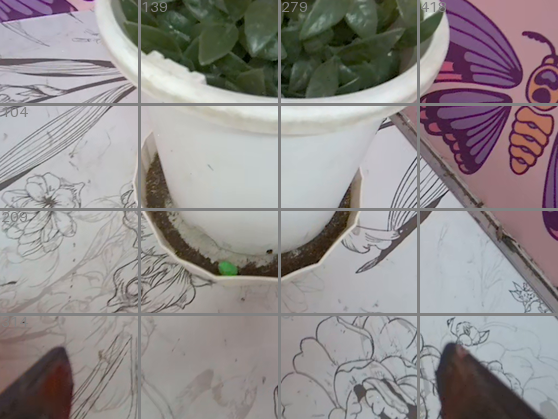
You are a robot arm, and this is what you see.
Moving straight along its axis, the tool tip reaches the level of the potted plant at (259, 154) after 8.2 cm.
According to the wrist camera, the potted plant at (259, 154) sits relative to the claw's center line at 1.7 cm up.
